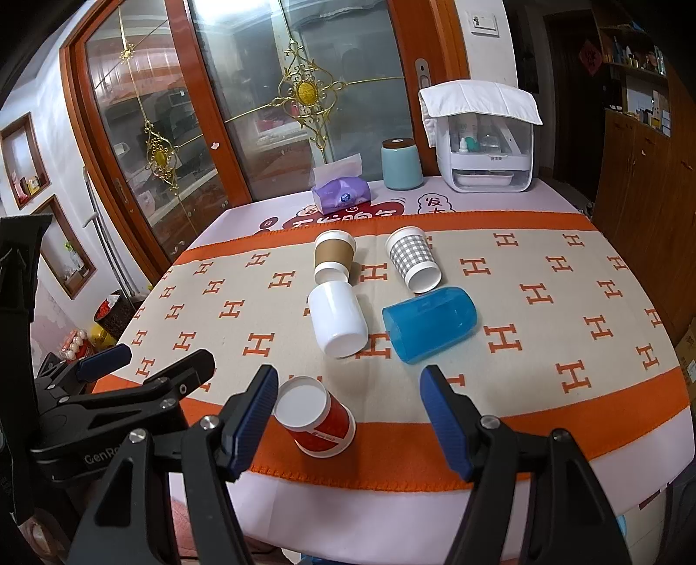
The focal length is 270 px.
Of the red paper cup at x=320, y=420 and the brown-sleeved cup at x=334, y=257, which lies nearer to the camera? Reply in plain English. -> Of the red paper cup at x=320, y=420 and the brown-sleeved cup at x=334, y=257, nearest the camera position is the red paper cup.
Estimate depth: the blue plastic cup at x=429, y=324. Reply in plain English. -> From the lens, the blue plastic cup at x=429, y=324 is about 11.1 inches away.
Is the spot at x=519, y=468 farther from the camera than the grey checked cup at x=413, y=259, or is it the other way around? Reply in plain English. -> Out of the spot at x=519, y=468 and the grey checked cup at x=413, y=259, the one further from the camera is the grey checked cup at x=413, y=259.
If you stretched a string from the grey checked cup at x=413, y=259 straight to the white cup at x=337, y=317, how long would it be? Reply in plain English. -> A straight line from the grey checked cup at x=413, y=259 to the white cup at x=337, y=317 would be 5.5 inches long.
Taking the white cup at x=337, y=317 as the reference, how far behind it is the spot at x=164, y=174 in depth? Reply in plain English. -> The spot at x=164, y=174 is more remote from the camera than the white cup at x=337, y=317 by 20.6 inches.
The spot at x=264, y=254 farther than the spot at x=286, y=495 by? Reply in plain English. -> Compared with the spot at x=286, y=495, the spot at x=264, y=254 is farther from the lens by 13.9 inches.
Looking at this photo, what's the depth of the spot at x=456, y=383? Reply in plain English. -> From the lens, the spot at x=456, y=383 is about 10.9 inches away.
